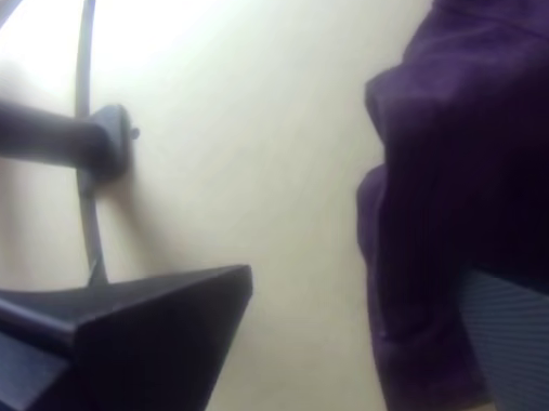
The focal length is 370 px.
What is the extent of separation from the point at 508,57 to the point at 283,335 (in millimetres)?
138

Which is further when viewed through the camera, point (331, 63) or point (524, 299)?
point (331, 63)

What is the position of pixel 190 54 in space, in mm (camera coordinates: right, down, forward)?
(-48, -79, 185)

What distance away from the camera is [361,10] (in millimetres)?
145

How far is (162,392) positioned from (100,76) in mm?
215

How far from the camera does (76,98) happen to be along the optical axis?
0.760ft

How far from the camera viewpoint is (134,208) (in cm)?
19.7

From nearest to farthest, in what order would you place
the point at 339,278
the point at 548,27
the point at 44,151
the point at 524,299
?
the point at 524,299 < the point at 548,27 < the point at 339,278 < the point at 44,151

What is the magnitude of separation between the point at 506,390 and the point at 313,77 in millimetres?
138

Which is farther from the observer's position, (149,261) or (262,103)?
(149,261)

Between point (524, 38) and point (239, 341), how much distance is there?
167mm

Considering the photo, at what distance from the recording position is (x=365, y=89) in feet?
0.47

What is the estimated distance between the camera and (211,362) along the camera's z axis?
92mm

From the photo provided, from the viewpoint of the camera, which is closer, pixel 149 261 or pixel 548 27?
pixel 548 27

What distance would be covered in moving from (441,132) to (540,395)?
0.07 metres

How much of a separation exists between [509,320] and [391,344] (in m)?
0.05

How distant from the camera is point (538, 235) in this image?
0.314 feet

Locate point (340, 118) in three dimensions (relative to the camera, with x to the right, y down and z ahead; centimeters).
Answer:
(2.7, -3.6, 14.8)

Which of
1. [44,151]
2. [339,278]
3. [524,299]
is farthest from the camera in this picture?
[44,151]

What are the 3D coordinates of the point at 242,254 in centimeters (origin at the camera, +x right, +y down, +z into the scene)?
(-1.5, 2.2, 16.6)

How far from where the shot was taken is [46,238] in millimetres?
243

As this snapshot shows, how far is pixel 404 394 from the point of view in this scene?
12.3 centimetres

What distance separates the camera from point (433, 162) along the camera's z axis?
90 millimetres
